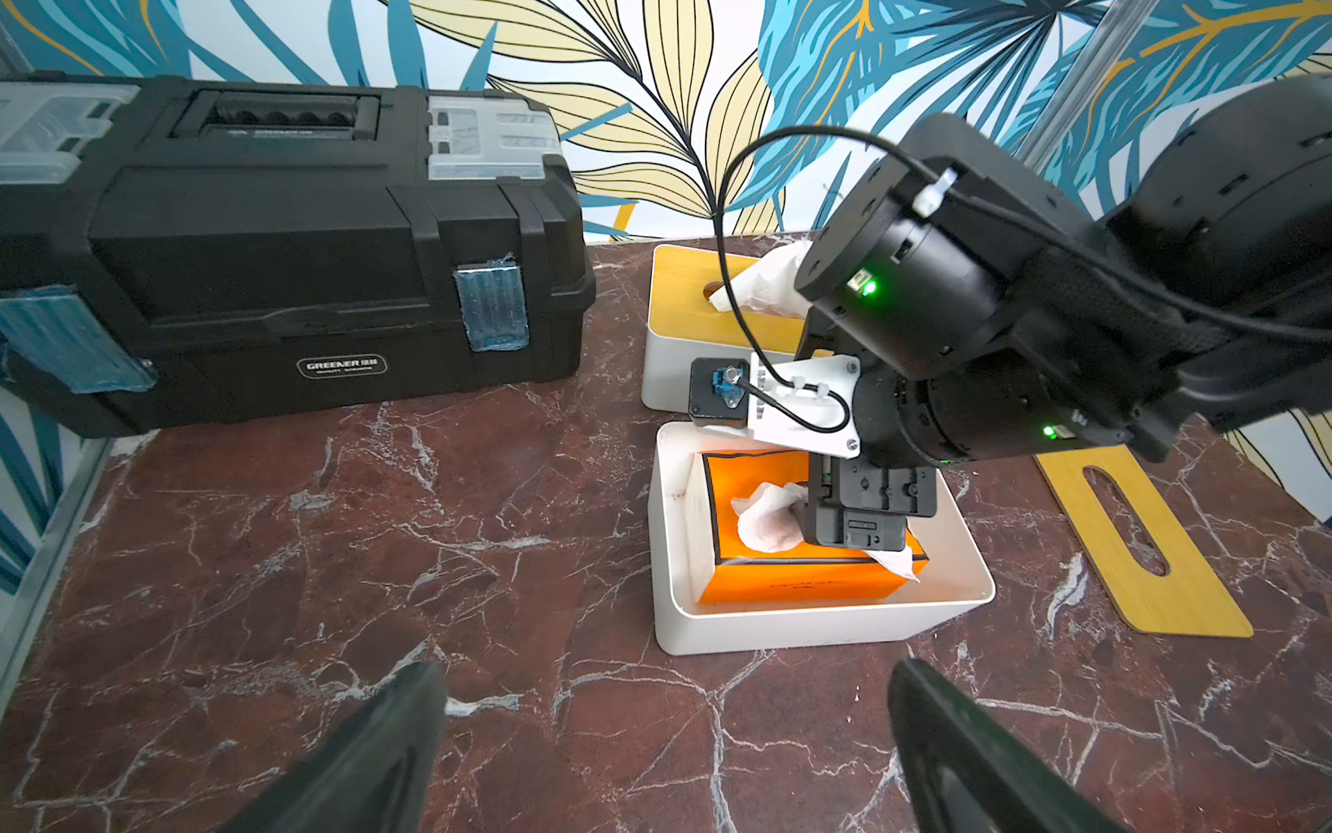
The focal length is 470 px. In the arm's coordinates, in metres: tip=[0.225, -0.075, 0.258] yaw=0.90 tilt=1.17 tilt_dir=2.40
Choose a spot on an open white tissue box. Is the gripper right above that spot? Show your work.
Open white tissue box: pixel (792, 629)
Where the gripper would land: (594, 782)
Offset right in the image ≈ 0.123 m
Offset up in the image ≈ 0.076 m
Image right, in the arm's axes = (cos(yaw), sin(yaw)) = (cos(0.90), sin(0.90)) = (0.622, 0.783)
Image up, in the arm's axes = (-sin(yaw), cos(yaw)) = (-0.783, 0.622)
Move = offset right × image right + offset up × image up = 0.123 × (0.622, 0.783) + 0.076 × (-0.783, 0.622) = (0.017, 0.144) m
New position = tip + move = (0.225, -0.075) + (0.017, 0.144) = (0.242, 0.069) m
Distance to move = √(0.017² + 0.144²) = 0.145 m
Lined up (within 0.02 m)? 0.145 ≥ 0.02, so no
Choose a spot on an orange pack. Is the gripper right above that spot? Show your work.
Orange pack: pixel (792, 586)
Where the gripper would land: (594, 782)
Offset right in the image ≈ 0.119 m
Offset up in the image ≈ 0.096 m
Image right, in the arm's axes = (cos(yaw), sin(yaw)) = (cos(0.90), sin(0.90)) = (0.622, 0.783)
Image up, in the arm's axes = (-sin(yaw), cos(yaw)) = (-0.783, 0.622)
Move = offset right × image right + offset up × image up = 0.119 × (0.622, 0.783) + 0.096 × (-0.783, 0.622) = (-0.001, 0.153) m
New position = tip + move = (0.225, -0.075) + (-0.001, 0.153) = (0.224, 0.078) m
Distance to move = √((-0.001)² + 0.153²) = 0.153 m
Lined up (within 0.02 m)? 0.153 ≥ 0.02, so no
